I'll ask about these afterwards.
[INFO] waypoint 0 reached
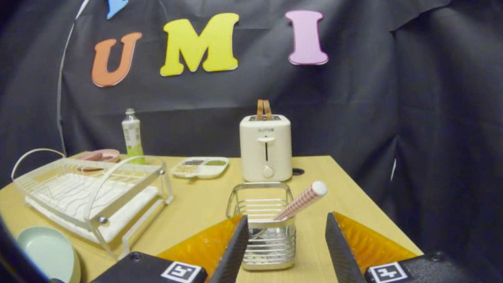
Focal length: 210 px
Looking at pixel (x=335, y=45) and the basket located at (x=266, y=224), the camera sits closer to the basket located at (x=266, y=224).
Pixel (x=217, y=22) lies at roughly 72.9 cm from the camera.
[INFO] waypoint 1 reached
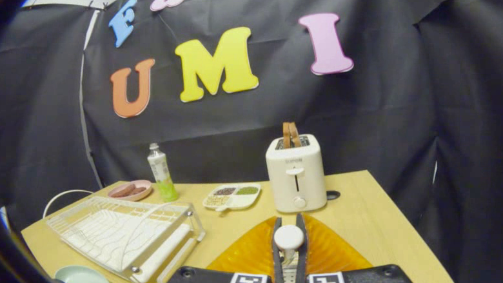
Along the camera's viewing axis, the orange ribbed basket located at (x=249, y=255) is 8.9 cm out.
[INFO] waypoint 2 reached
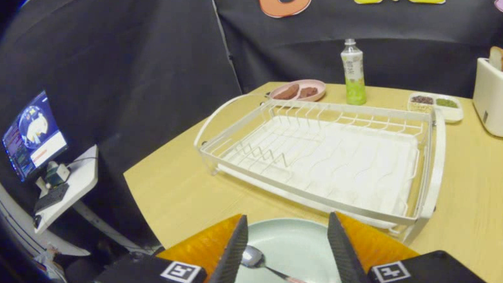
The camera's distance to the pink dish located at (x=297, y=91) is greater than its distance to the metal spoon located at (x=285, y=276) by 55.0 cm.
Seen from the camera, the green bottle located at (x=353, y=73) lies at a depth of 48.1 cm.
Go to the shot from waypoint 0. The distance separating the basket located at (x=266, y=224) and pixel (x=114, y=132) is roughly 94.2 cm.
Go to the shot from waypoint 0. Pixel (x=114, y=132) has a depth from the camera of 84.0 cm.
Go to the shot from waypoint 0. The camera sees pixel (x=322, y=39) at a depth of 70.4 cm.
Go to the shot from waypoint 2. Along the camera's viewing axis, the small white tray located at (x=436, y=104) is 39.7 cm out.
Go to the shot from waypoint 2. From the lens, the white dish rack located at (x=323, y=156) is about 37.3 cm away.
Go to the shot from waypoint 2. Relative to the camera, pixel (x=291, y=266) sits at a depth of 20.3 cm.
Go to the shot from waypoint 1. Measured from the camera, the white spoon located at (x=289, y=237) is 10.0 cm away.
